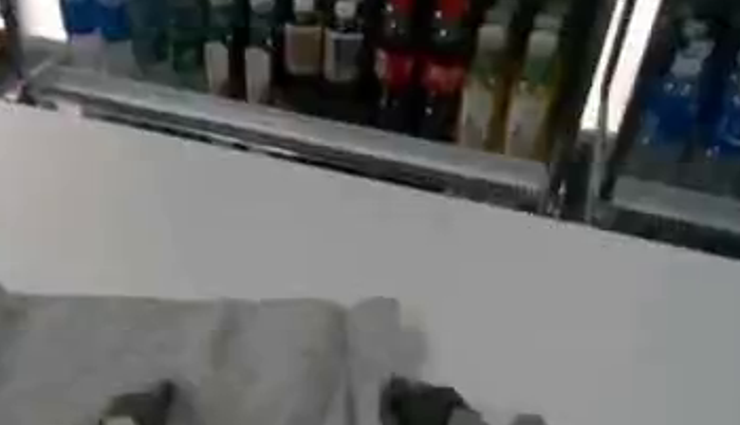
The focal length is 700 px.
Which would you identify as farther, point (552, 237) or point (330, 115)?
point (330, 115)

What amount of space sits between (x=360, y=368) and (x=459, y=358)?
0.118ft

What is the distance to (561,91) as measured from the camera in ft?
3.53

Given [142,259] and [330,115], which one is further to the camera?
[330,115]

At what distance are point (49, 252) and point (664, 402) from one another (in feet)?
0.76

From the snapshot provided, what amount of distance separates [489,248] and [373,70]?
0.85 meters

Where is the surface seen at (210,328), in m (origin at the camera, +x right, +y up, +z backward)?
(-0.057, -0.041, -0.243)

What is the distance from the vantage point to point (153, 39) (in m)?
1.19

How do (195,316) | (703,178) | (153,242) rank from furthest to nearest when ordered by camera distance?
(703,178) > (153,242) > (195,316)

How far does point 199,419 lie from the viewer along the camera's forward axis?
0.21m

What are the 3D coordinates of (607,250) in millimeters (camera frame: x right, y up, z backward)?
(96, -16, -302)

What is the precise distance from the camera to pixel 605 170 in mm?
1007

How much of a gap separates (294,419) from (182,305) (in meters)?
0.07

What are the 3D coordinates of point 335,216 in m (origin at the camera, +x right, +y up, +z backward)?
(-0.016, -0.002, -0.305)

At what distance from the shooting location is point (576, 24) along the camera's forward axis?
1090 mm

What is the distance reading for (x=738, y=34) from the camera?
1.07 metres

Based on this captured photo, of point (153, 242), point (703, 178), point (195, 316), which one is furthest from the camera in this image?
point (703, 178)

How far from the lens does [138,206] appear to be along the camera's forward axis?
0.987 ft

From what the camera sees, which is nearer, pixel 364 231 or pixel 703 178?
pixel 364 231

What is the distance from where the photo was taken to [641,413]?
0.770 feet

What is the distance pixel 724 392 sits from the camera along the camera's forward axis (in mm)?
246

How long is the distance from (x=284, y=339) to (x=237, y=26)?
38.94 inches

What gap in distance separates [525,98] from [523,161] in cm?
10.1
